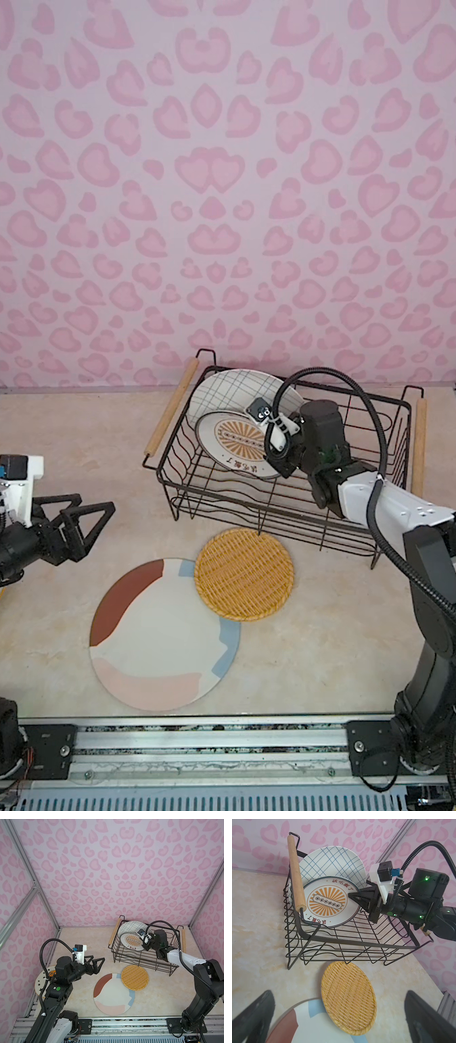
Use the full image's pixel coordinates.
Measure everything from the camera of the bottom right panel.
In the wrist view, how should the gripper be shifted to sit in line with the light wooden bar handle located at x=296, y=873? 0.076 m to the left, then 0.043 m up
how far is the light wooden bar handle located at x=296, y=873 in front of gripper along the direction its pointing 0.215 m
